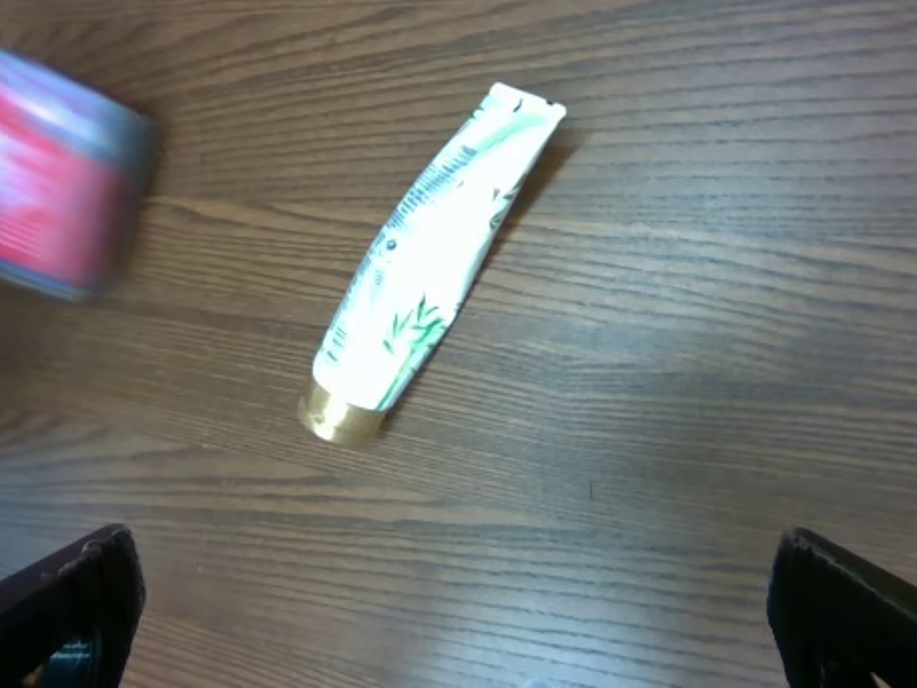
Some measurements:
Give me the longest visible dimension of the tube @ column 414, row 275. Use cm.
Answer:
20.8 centimeters
